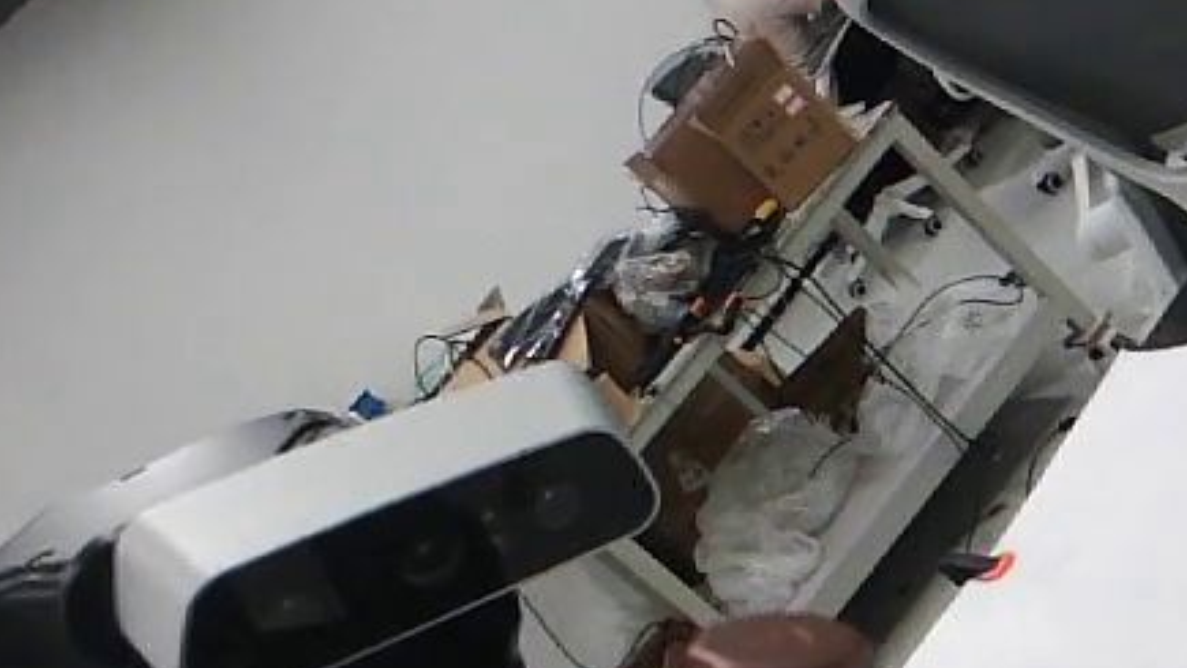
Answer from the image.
I'd like to know the width of the cardboard box at x=754, y=134. Answer in feet. A rough figure will do. Leave out the unit.
=> 1
So how far away from us is the cardboard box at x=754, y=134 in this picture? Answer in feet. A rough figure will do. Leave out the unit.
=> 8
